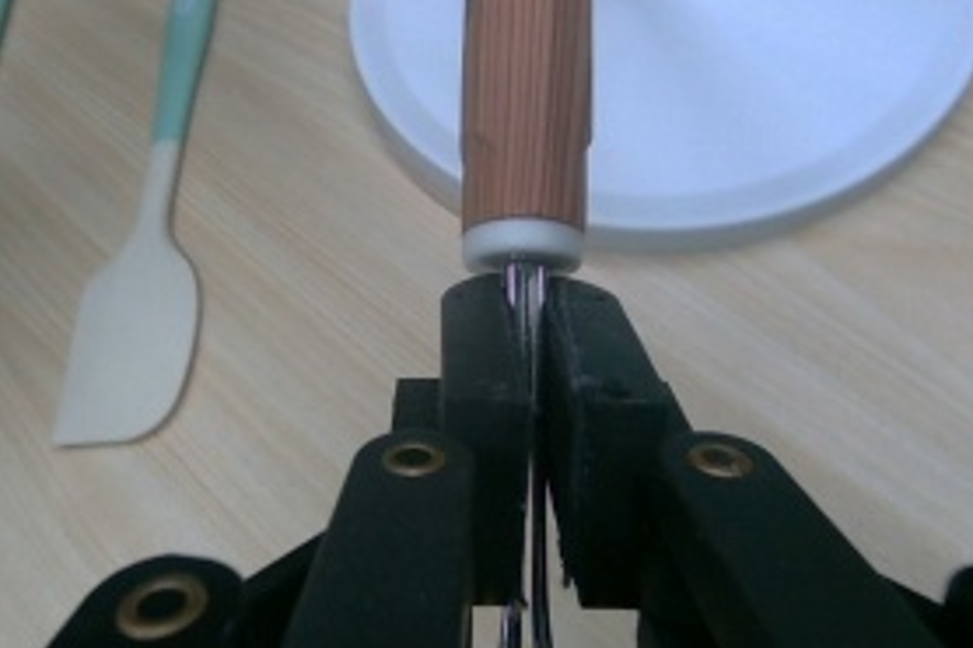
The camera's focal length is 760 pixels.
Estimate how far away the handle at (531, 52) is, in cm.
9.7
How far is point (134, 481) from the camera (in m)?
0.214
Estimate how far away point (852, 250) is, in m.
0.213
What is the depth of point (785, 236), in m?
0.217
